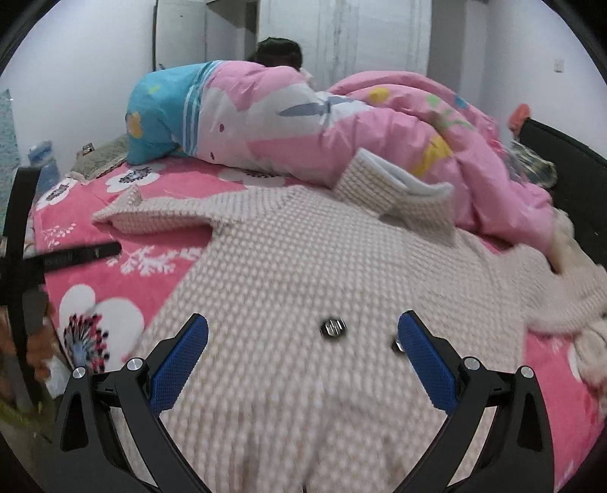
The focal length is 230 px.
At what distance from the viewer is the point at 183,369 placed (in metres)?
0.08

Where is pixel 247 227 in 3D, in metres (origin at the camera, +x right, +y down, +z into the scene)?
(-0.077, -0.035, 0.336)

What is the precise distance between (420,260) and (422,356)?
0.30m

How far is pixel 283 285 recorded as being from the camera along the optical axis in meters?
0.28

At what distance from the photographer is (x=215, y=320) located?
0.24 meters

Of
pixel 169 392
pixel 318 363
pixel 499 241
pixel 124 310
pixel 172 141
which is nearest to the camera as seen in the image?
pixel 169 392

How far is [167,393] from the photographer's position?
2.44 inches

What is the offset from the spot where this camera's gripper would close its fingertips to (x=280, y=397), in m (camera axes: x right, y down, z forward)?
(-0.018, 0.095, 0.051)

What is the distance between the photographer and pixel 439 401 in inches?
2.37

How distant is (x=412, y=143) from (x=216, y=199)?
0.41 meters

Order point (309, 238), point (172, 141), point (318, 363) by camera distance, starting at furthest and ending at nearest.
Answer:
point (172, 141) > point (309, 238) > point (318, 363)

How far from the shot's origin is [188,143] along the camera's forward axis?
0.58 m

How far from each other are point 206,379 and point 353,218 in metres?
0.35

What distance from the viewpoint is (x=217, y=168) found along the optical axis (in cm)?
62.1

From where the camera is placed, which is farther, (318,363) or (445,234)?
(445,234)

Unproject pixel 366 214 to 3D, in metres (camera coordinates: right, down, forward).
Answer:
(0.130, -0.073, 0.440)

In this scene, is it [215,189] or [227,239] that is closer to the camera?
[227,239]

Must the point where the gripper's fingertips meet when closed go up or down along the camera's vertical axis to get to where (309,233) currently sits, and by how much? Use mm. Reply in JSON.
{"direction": "up", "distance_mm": 65}

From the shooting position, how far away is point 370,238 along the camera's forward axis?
38.0 centimetres

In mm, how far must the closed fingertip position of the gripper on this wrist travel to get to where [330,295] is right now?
151

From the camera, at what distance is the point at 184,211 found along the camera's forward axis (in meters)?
0.34

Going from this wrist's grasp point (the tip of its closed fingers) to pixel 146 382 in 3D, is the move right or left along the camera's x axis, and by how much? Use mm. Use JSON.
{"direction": "left", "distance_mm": 54}

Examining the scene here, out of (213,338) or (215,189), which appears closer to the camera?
(213,338)

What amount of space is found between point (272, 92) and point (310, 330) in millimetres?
480

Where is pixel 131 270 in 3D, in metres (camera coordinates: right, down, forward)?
(-0.270, 0.030, 0.304)

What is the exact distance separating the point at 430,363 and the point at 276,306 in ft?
0.66

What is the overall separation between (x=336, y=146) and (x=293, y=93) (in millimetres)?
156
